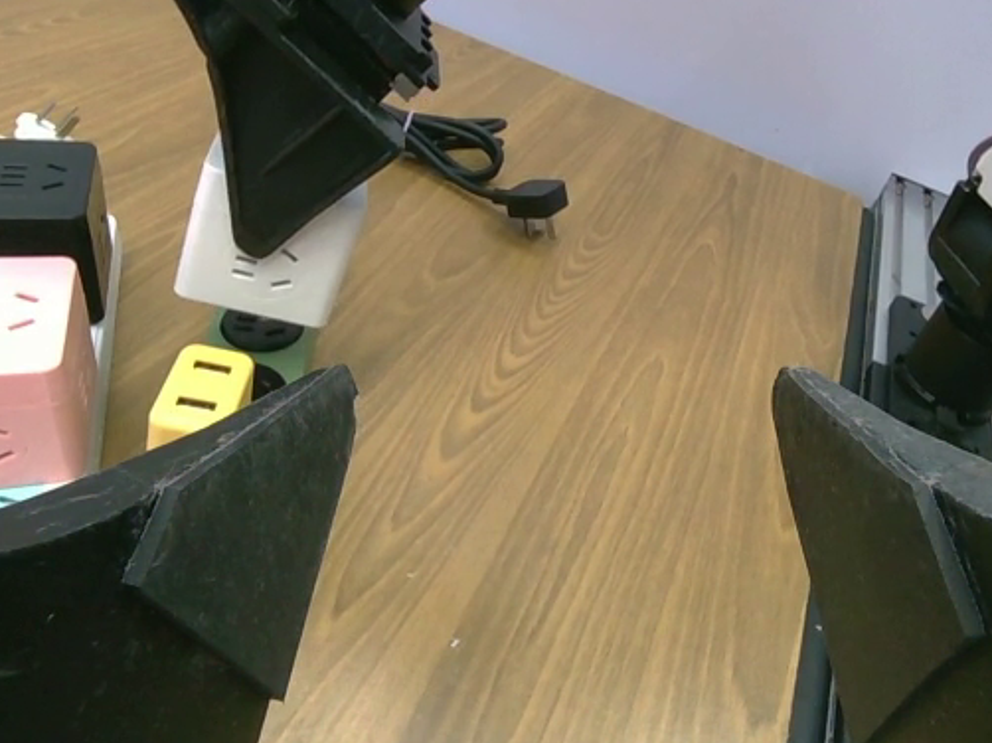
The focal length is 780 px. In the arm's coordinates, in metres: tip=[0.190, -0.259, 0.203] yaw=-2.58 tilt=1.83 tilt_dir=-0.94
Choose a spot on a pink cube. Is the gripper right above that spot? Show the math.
Pink cube: at (24, 340)
Going straight down, the gripper lands: below the picture
Error right in the picture: about -0.164 m
Error up in the picture: about 0.085 m
Picture right, in the arm's axes = (cos(yaw), sin(yaw)) = (cos(-2.58), sin(-2.58)) = (-0.846, -0.533)
Picture up, in the arm's axes = (-sin(yaw), cos(yaw)) = (0.533, -0.846)
Move = error right * picture right + error up * picture up = -0.164 * (-0.846, -0.533) + 0.085 * (0.533, -0.846) = (0.184, 0.016) m
New position = tip + move = (0.190, -0.259) + (0.184, 0.016) = (0.374, -0.243) m
Length of the move = sqrt(0.184^2 + 0.016^2) = 0.185 m
Lined up (within 0.02 m)? 0.185 >= 0.02, so no
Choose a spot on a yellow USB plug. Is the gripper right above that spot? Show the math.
Yellow USB plug: at (208, 384)
Going straight down, the gripper lands: below the picture
Error right in the picture: about -0.107 m
Error up in the picture: about 0.090 m
Picture right, in the arm's axes = (cos(yaw), sin(yaw)) = (cos(-2.58), sin(-2.58)) = (-0.846, -0.533)
Picture up, in the arm's axes = (-sin(yaw), cos(yaw)) = (0.533, -0.846)
Move = error right * picture right + error up * picture up = -0.107 * (-0.846, -0.533) + 0.090 * (0.533, -0.846) = (0.138, -0.019) m
New position = tip + move = (0.190, -0.259) + (0.138, -0.019) = (0.328, -0.278) m
Length of the move = sqrt(0.138^2 + (-0.019)^2) = 0.139 m
Lined up (within 0.02 m)? 0.139 >= 0.02, so no
